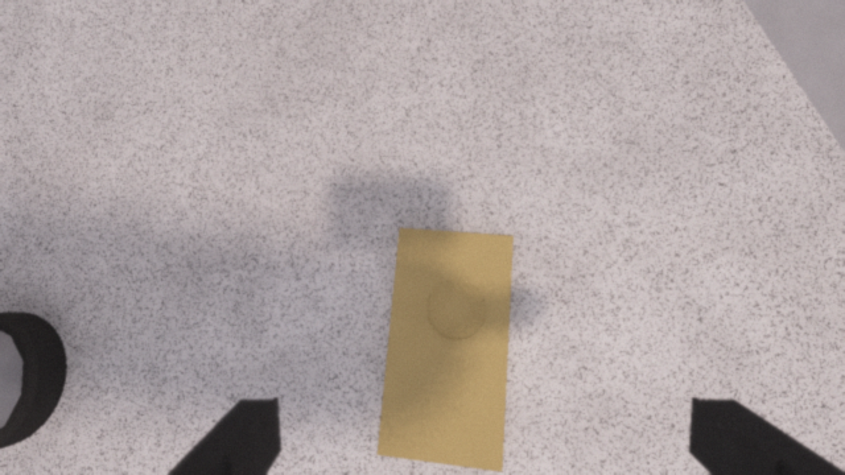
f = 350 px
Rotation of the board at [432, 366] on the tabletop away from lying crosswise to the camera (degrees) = 85
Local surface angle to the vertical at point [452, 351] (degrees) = 90
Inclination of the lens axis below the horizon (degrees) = 79
